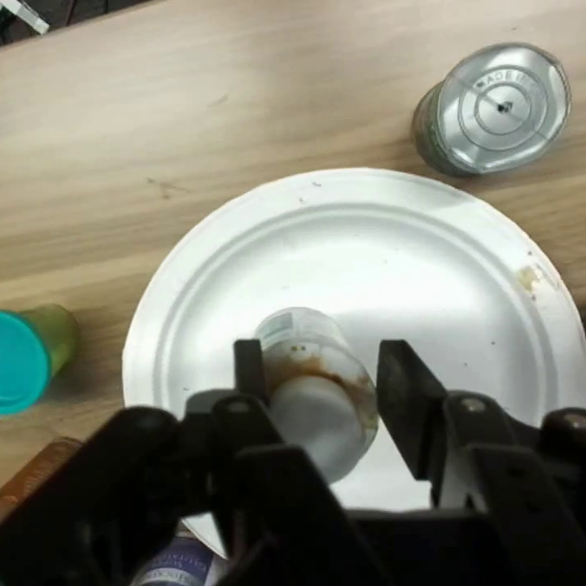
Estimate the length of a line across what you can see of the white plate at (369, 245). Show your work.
Real size ≈ 19.2 cm
Edges: (146, 290), (571, 299)
Apparent size = √((571 − 146)² + (299 − 290)²) = 425 px
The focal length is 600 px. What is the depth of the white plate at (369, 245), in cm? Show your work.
Depth = focal length × real size ÷ apparent size = 600 × 19.2 ÷ 425 = 27.1 cm
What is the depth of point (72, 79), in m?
0.305
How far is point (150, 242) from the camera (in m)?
0.313
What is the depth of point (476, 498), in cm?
9.6
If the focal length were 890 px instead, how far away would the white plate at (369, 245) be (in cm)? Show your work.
Depth = focal length × real size ÷ apparent size = 890 × 19.2 ÷ 425 = 40.2 cm
